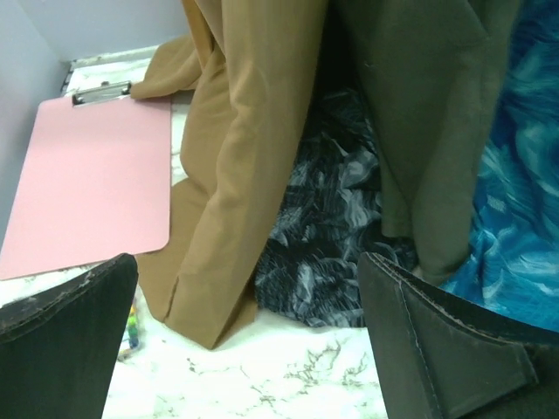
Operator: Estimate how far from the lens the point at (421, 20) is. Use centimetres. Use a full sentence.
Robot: The z-distance from the camera to the point at (421, 20) is 20.0 cm.
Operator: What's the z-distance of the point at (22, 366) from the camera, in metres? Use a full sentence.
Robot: The camera is separated from the point at (22, 366) by 0.075 m.
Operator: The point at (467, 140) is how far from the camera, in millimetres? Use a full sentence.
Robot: From the lens, the point at (467, 140) is about 237 mm away.
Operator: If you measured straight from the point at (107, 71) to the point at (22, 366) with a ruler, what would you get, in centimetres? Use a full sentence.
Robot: The direct distance between the point at (107, 71) and the point at (22, 366) works out to 65.0 cm.
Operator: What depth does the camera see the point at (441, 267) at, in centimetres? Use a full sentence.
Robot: The z-distance from the camera to the point at (441, 267) is 32.6 cm.
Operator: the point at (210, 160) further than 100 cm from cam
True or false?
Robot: False.
